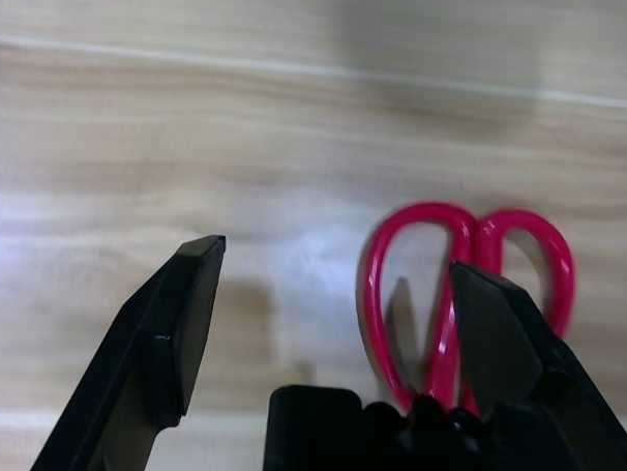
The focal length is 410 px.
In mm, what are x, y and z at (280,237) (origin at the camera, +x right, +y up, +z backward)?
(-13, -1, -156)

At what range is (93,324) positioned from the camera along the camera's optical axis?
14.7 centimetres

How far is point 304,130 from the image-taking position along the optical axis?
166 mm

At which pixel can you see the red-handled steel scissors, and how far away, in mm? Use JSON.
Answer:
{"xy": [487, 246], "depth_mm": 155}

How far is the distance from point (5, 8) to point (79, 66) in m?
0.040

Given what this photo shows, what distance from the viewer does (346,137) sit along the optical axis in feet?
0.544

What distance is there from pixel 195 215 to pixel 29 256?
6.2cm

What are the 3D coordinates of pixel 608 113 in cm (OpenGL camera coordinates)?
(12.5, 5.2, -17.2)

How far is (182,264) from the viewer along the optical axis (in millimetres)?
96

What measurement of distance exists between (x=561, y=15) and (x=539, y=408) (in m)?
0.185

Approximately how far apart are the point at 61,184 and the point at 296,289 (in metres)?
0.099

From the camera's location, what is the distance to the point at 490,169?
0.542ft

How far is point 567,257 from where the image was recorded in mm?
154

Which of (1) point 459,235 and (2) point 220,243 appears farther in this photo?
(1) point 459,235

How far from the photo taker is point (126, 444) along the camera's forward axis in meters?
0.068

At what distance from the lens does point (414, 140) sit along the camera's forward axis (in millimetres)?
167

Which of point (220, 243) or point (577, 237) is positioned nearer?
point (220, 243)
